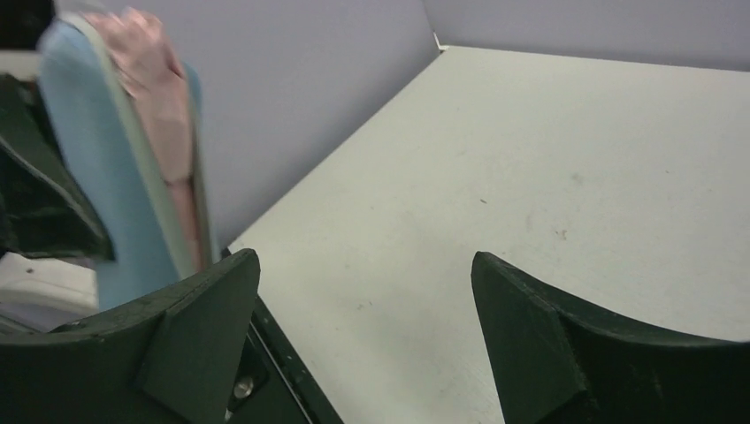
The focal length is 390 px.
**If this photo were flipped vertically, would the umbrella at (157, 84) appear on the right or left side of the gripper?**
Left

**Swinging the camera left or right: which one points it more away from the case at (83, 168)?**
Right

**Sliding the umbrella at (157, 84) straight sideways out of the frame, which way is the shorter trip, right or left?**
Left

